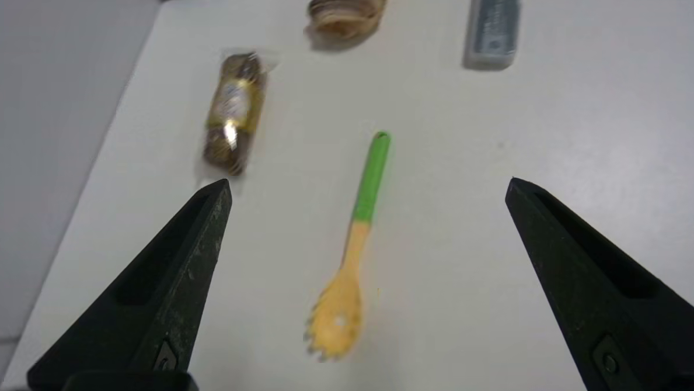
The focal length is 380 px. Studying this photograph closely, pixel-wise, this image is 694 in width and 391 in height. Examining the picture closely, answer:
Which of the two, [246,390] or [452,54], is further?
[452,54]

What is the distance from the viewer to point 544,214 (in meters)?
0.104

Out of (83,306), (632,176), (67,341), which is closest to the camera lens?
(67,341)

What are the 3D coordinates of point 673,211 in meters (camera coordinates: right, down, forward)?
(0.216, 0.011, 0.250)

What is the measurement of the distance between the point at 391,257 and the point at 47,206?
0.339m

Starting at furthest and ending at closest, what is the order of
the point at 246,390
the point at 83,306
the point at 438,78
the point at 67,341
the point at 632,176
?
the point at 83,306
the point at 438,78
the point at 246,390
the point at 632,176
the point at 67,341

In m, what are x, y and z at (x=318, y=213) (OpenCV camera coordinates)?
(-0.023, 0.015, 0.313)

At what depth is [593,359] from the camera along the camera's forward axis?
0.082m

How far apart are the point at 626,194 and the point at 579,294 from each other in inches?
8.76

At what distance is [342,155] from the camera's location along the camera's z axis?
1.058ft

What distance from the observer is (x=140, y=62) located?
42.1 cm

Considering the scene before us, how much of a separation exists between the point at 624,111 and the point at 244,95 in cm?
29.9

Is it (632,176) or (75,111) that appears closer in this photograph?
(632,176)

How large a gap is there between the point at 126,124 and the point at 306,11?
225 mm

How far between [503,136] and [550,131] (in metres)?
0.033

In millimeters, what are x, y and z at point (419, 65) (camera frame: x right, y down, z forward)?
(62, -113, 328)

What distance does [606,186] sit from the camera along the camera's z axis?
26.4 centimetres

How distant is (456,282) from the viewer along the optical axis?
271 mm

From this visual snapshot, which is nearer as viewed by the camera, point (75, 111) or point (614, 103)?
point (614, 103)

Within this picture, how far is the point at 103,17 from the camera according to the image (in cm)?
38.0

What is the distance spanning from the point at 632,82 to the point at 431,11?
0.169 m

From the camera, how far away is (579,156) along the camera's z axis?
27.5cm

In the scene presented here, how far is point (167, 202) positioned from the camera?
355 mm
